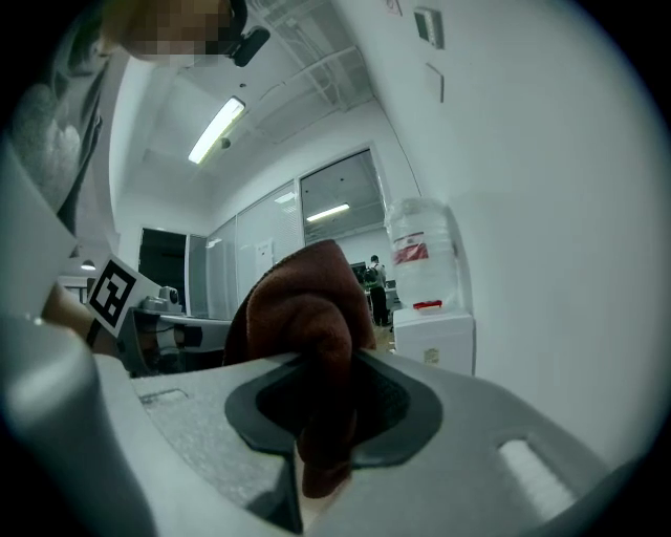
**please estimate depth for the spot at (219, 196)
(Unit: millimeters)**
The depth is 2572 mm.

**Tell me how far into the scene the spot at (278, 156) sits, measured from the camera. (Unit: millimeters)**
Roughly 1893 mm from the viewpoint.

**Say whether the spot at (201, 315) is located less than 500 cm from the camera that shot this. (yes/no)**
Yes.

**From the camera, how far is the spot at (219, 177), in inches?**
Maybe 102.0 in.

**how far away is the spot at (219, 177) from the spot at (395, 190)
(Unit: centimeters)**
It's about 350.4 cm.

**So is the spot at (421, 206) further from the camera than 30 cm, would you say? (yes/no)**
Yes.

